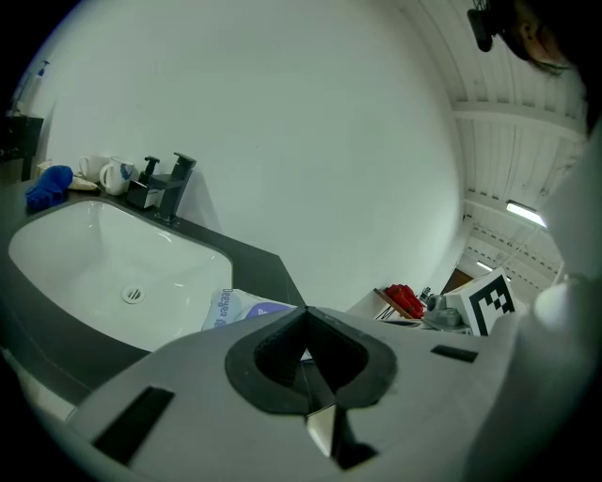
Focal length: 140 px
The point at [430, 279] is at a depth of 168 centimetres.
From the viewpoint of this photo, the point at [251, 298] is 21 centimetres away.
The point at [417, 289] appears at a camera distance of 159 centimetres.
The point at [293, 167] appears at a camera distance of 44 centimetres.
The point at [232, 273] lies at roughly 30 centimetres from the camera.
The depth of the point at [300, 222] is 53 centimetres.
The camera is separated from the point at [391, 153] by 56 centimetres.
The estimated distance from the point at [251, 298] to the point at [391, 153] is 80 centimetres.
